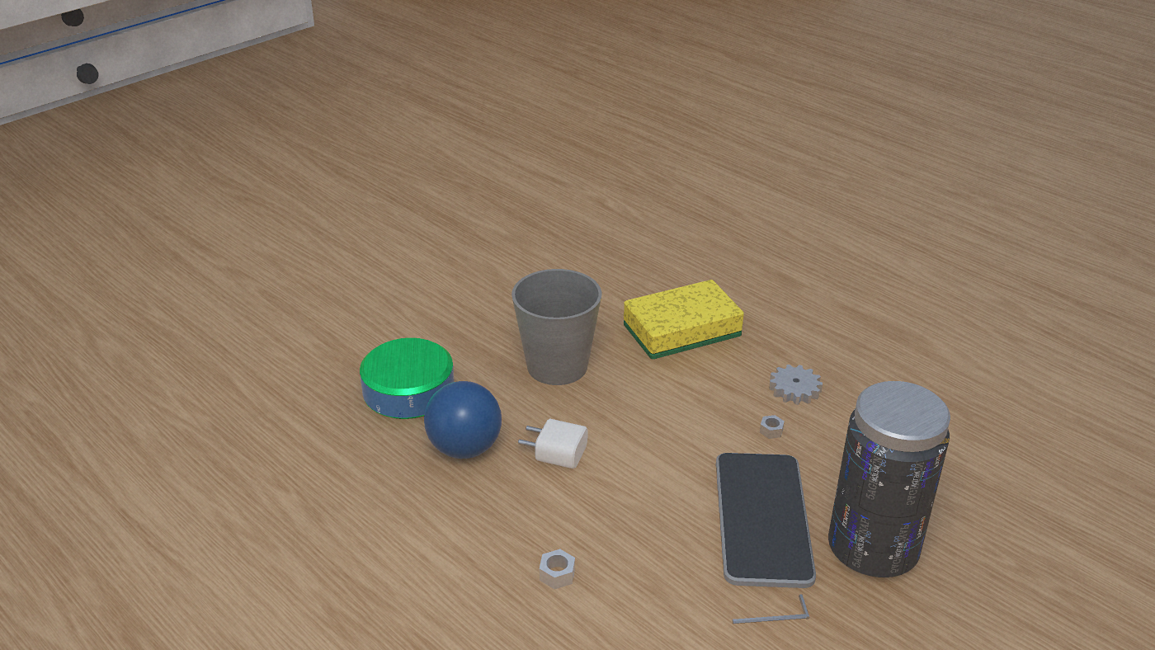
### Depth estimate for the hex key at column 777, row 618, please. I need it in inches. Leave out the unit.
34.0

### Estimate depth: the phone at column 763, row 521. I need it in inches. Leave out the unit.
36.9

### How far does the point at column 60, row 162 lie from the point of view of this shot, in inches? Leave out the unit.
57.2

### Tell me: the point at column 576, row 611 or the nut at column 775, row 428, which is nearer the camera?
point at column 576, row 611

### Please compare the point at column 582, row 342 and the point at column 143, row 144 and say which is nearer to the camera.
point at column 582, row 342

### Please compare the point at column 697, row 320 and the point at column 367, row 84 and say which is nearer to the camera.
point at column 697, row 320

